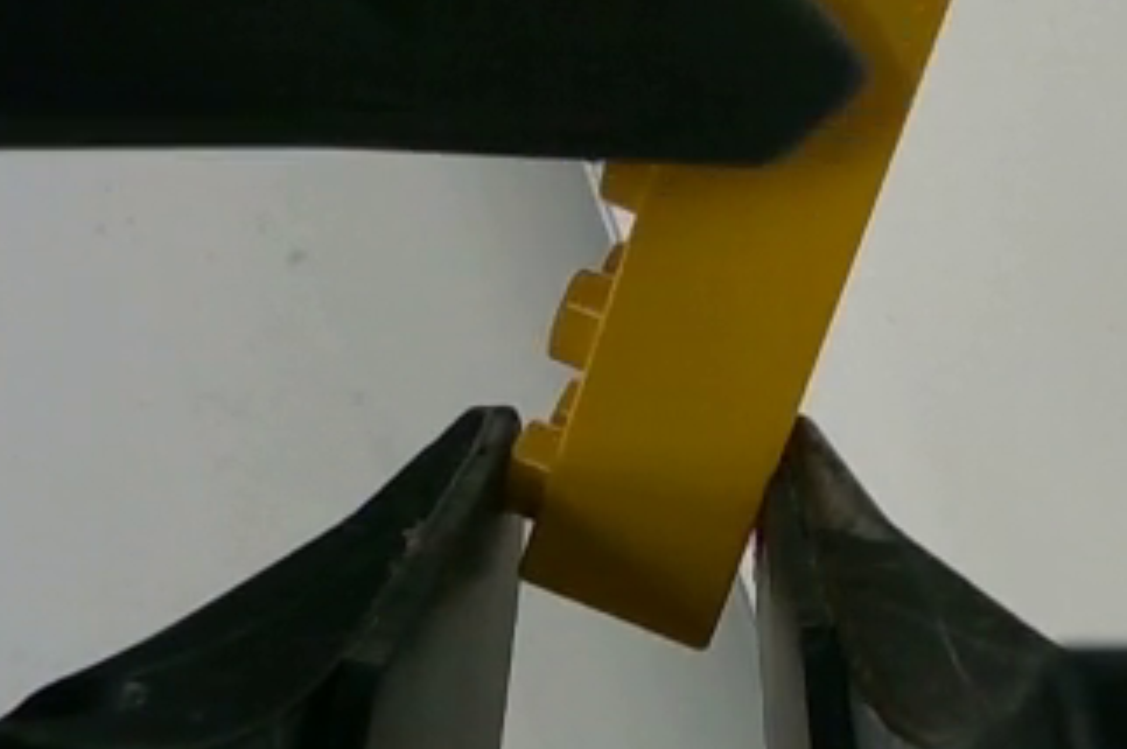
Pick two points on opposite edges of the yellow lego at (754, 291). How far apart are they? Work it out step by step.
True size ≈ 1.9 cm
Edges: (625, 243), (832, 320)
Size in the image = √((832 - 625)² + (320 - 243)²) = 221 px
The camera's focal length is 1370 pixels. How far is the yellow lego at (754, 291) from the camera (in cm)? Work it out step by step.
Distance from the camera = focal length × true size / size in the image = 1370 × 1.9 / 221 = 11.8 cm
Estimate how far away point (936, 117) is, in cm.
42.2
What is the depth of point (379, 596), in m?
0.094
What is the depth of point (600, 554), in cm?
12.7
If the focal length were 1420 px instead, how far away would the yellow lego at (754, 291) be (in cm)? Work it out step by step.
Distance from the camera = focal length × true size / size in the image = 1420 × 1.9 / 221 = 12.2 cm
